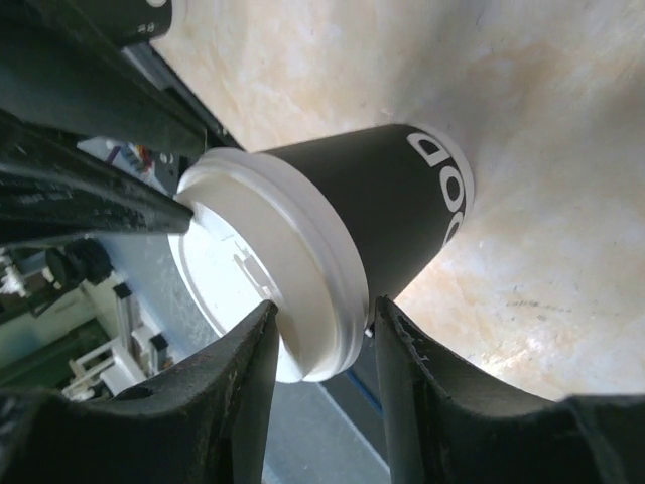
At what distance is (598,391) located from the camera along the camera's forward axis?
0.205 meters

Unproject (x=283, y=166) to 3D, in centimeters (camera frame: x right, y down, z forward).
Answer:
(-1.2, -2.3, 13.5)

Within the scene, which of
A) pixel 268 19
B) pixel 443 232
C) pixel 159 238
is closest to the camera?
pixel 443 232

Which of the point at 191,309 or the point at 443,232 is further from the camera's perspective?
the point at 191,309

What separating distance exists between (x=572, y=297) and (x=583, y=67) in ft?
0.328

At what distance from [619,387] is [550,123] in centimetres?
12.8

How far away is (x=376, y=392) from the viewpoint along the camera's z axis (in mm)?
352

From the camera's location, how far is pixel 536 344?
0.220m

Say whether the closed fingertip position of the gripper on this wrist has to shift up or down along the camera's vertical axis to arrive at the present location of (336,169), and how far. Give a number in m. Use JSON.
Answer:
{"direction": "up", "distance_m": 0.046}

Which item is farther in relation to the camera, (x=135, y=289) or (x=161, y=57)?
(x=135, y=289)

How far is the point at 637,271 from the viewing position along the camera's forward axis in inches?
6.62

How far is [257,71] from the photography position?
28.4cm

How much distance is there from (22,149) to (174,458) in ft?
0.269

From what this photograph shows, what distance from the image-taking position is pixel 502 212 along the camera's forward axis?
20.1cm

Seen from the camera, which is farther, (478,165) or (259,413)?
(478,165)

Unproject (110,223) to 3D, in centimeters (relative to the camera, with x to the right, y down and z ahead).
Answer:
(-6.2, -0.5, 13.0)

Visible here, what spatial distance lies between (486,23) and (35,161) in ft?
0.530

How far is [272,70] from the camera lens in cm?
27.3

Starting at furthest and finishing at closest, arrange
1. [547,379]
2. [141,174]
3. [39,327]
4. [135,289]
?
[39,327] > [135,289] > [141,174] > [547,379]

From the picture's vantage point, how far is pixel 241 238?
0.126 metres

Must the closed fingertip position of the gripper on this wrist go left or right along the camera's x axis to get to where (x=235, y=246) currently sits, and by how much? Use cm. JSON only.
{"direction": "left", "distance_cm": 2.8}

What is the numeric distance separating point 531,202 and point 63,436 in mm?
193

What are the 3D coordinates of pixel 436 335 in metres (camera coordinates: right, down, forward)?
(0.073, 0.059, 0.273)

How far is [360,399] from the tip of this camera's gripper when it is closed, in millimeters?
252

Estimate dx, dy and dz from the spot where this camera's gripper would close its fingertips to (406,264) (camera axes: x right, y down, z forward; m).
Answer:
(0.029, -0.013, 0.011)

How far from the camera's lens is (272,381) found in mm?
127

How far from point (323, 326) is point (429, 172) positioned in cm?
8.3
